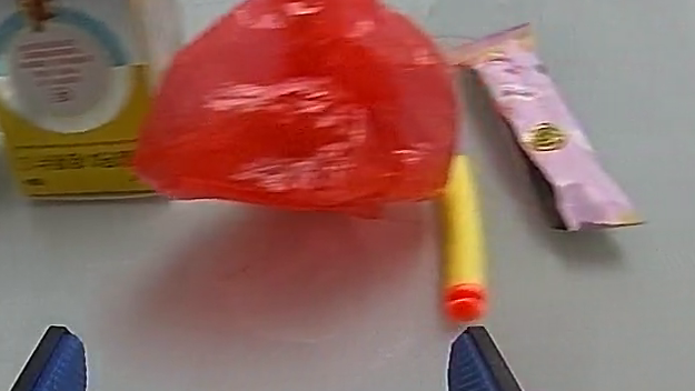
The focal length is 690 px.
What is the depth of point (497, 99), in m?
0.267
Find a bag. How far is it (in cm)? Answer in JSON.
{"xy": [315, 96], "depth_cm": 18.2}
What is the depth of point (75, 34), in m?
0.218
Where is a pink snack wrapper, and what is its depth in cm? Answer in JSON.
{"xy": [506, 61], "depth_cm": 28.7}
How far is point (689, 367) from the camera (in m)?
0.185
